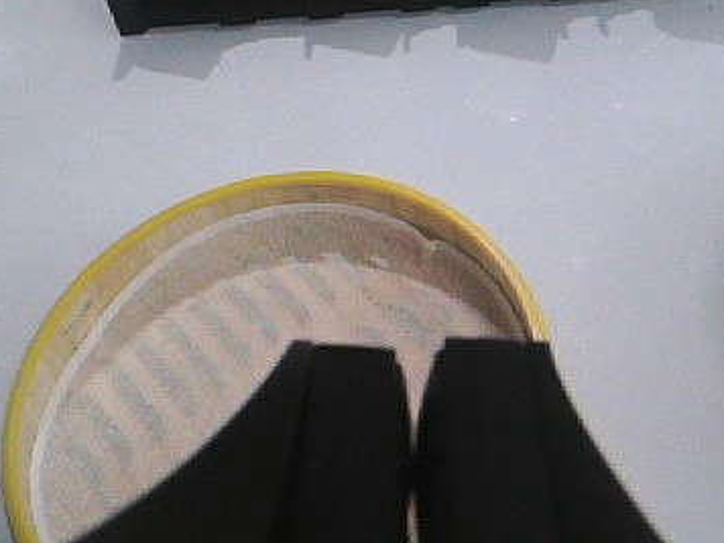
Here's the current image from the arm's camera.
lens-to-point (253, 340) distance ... 466 mm
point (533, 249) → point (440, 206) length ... 81 mm
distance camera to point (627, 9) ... 600 mm
